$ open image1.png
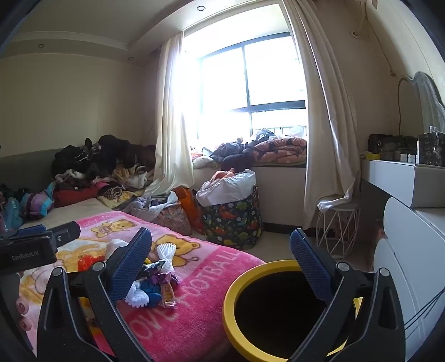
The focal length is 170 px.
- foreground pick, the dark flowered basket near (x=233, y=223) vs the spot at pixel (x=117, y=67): the dark flowered basket near (x=233, y=223)
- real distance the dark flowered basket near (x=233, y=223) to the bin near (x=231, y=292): 1.04 m
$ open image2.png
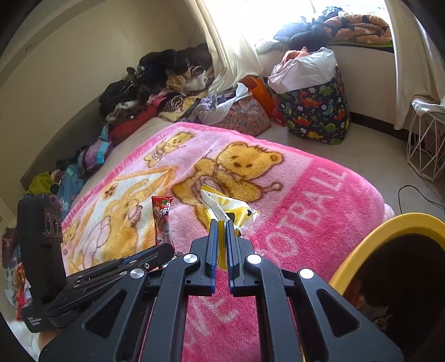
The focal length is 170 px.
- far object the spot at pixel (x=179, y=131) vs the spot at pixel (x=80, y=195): the spot at pixel (x=80, y=195)
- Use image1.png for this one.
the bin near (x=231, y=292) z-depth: 0.26 m
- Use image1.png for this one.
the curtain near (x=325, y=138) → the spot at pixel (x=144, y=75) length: 3.04 m
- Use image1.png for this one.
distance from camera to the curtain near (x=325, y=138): 1.08 m
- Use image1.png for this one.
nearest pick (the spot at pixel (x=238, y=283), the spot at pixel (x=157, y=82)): the spot at pixel (x=238, y=283)
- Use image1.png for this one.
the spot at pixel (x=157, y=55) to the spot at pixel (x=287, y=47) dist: 2.06 m
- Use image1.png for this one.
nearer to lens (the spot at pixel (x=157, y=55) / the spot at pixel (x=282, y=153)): the spot at pixel (x=282, y=153)
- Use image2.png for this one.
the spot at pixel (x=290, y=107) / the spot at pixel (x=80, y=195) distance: 1.53 m
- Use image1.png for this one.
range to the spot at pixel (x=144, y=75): 2.43 m
